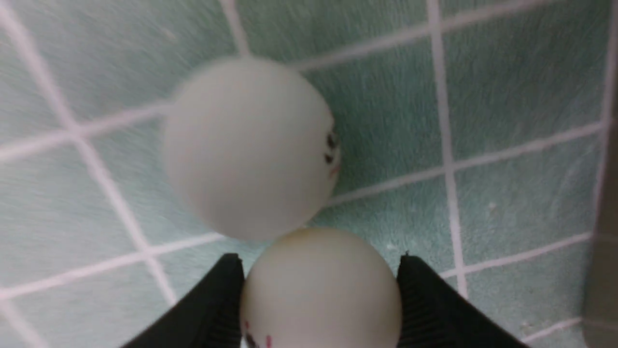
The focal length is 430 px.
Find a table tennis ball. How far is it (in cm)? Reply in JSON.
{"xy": [320, 297], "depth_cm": 9.0}
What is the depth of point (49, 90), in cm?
10.7
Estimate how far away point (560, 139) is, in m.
0.131
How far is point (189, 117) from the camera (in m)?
0.086
